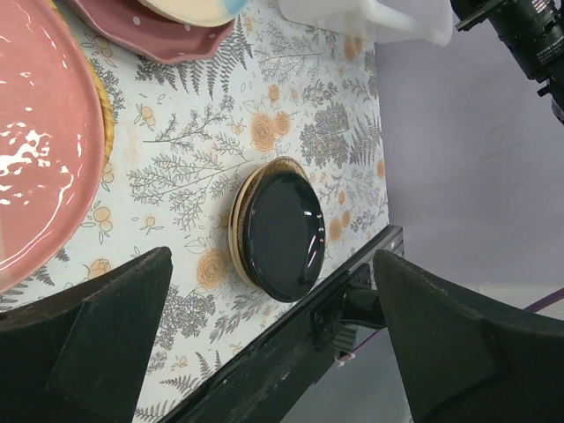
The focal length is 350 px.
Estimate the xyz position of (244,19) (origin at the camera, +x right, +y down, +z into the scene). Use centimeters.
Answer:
(-3.4, -21.7, 38.3)

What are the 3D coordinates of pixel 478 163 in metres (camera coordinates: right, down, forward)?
(0.392, -0.099, 0.661)

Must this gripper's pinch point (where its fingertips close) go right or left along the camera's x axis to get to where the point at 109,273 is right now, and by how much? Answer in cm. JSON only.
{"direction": "left", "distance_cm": 5.1}

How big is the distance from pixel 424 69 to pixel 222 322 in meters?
0.604

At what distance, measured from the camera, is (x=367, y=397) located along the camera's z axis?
684 mm

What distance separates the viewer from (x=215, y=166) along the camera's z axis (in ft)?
1.169

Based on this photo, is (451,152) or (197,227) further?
(451,152)

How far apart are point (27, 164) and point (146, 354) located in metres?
0.148

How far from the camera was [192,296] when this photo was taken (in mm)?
339

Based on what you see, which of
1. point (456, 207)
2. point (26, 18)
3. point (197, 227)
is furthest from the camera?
point (456, 207)

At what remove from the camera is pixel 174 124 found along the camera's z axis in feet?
1.035

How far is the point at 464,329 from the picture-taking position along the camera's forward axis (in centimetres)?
7.8

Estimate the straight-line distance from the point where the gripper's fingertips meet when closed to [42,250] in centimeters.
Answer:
14.4

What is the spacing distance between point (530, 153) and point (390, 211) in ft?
0.932

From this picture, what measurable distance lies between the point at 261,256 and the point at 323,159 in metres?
0.221

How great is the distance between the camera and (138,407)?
296 mm

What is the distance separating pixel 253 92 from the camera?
39.9 cm

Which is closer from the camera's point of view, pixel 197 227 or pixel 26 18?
pixel 26 18

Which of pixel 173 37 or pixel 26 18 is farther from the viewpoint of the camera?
pixel 173 37

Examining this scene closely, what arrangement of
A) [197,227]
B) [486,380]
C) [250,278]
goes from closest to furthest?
1. [486,380]
2. [197,227]
3. [250,278]

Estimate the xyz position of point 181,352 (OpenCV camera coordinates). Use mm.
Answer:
(-90, 132, 331)

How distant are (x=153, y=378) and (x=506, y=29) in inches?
21.63

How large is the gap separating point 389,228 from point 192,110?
0.566m

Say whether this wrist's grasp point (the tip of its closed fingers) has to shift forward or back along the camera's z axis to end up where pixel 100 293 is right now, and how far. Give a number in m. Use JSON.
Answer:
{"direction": "back", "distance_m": 0.057}

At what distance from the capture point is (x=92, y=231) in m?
0.262

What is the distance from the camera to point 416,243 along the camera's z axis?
78.6cm

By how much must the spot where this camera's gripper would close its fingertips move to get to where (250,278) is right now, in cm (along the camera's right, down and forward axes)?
(-2.4, 5.0, 21.6)
